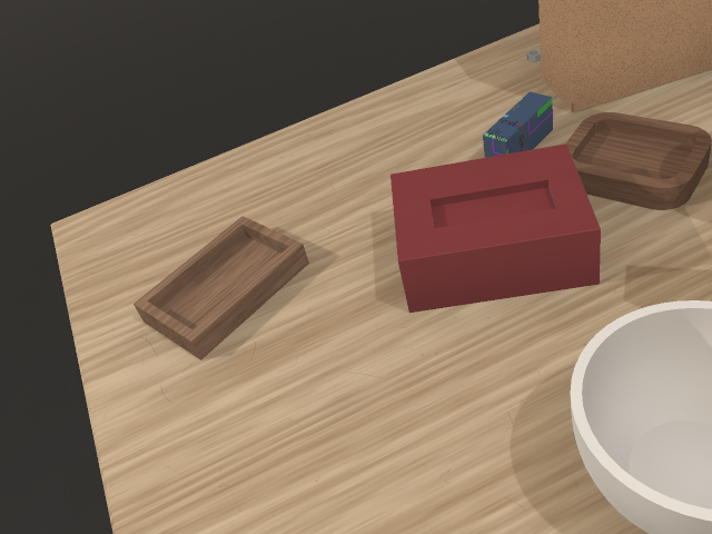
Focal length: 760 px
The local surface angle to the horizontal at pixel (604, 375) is 79°.
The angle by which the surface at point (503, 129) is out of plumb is 90°.
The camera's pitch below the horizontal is 42°.
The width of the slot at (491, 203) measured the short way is 2.5 cm.
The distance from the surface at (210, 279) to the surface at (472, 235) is 16.3 cm.
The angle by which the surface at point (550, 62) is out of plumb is 0°.
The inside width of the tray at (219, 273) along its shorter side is 4.3 cm.
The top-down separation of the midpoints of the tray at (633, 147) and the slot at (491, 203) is 10.9 cm.
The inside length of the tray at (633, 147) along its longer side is 6.2 cm.
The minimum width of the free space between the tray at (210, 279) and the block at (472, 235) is 5.7 cm.
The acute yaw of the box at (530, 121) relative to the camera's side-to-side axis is 49°.
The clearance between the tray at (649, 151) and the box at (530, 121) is 2.4 cm.
